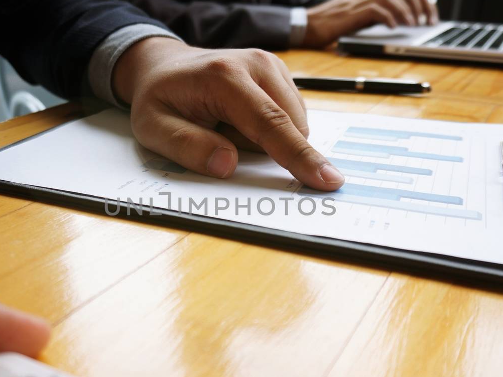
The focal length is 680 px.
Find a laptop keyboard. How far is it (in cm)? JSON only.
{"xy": [476, 37], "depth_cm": 76.4}
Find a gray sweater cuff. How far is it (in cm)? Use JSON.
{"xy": [114, 53], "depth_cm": 47.1}
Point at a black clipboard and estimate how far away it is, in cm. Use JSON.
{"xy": [333, 247], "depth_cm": 30.0}
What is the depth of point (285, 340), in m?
0.25
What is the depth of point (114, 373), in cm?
24.1
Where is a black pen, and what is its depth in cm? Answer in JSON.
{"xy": [363, 84], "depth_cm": 55.1}
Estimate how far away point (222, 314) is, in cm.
26.6
